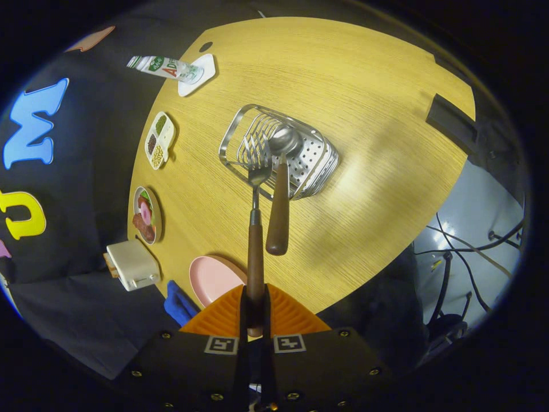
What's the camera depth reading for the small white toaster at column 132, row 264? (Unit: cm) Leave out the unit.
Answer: 44.6
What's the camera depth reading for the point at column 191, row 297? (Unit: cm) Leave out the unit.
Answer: 44.1
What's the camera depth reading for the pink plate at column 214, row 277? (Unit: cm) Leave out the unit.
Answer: 35.5
